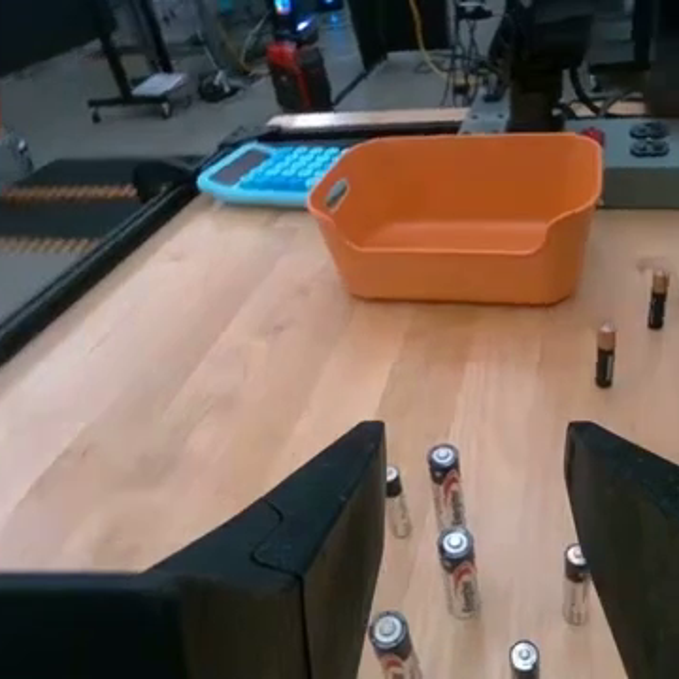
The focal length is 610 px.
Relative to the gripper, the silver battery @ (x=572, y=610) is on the right.
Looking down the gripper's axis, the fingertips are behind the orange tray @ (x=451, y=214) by 446 millimetres.
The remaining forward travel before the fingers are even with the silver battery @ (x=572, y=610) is 108 millimetres.
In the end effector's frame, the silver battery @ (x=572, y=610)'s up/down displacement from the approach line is 138 millimetres down.
